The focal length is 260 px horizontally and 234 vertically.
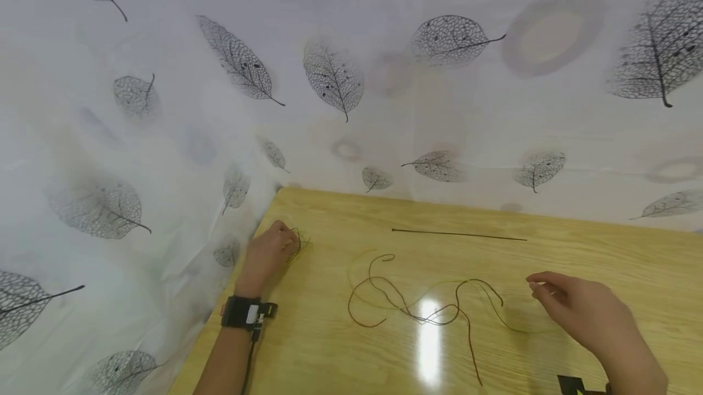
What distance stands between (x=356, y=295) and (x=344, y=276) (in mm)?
52

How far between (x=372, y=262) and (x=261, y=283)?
0.238m

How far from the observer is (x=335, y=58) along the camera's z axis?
15.41 inches

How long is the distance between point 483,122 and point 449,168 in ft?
0.454

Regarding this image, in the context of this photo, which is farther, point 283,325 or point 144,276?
point 283,325

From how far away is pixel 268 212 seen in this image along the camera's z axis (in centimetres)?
70.8

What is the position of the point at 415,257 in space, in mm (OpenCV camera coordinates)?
(143, 149, 581)

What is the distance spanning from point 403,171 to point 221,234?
41.6 cm

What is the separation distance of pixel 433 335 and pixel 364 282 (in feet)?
0.553

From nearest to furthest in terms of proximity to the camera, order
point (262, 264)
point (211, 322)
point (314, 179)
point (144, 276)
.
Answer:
point (144, 276), point (262, 264), point (211, 322), point (314, 179)

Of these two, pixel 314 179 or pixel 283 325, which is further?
pixel 314 179

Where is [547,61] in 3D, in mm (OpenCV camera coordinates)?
(258, -199, 342)

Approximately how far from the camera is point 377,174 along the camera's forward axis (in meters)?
0.621

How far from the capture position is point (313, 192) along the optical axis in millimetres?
725

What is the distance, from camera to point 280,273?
22.10 inches

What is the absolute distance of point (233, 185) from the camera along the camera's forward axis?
23.20 inches

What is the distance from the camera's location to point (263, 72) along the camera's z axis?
43.6 cm

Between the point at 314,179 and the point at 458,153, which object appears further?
the point at 314,179

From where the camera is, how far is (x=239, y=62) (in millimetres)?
429

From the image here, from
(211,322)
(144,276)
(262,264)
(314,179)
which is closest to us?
(144,276)

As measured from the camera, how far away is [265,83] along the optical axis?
45.5cm

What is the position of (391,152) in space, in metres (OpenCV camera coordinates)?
(0.082, -0.105, 0.543)

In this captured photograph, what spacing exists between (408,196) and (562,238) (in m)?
0.345
